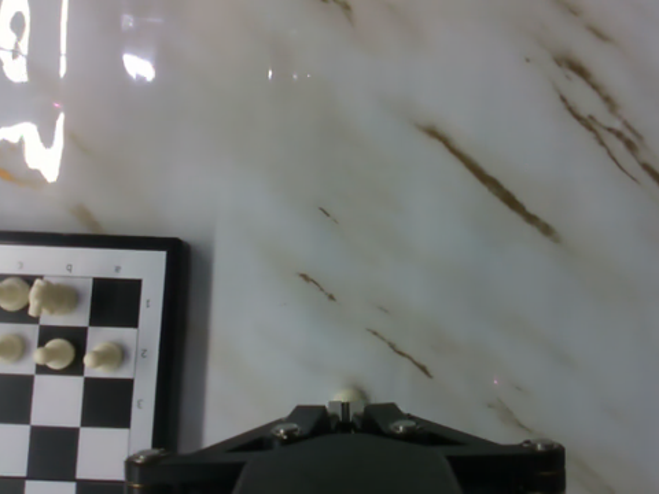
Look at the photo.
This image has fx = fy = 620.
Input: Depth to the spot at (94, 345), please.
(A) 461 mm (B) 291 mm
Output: (B)
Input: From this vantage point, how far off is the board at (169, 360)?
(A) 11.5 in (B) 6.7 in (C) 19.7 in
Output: (A)
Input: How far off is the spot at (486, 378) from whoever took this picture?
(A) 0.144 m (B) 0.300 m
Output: (B)
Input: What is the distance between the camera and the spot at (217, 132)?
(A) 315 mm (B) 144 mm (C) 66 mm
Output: (A)
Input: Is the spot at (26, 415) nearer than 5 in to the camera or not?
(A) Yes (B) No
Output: (B)
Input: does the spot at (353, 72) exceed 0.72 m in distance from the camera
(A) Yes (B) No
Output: (B)
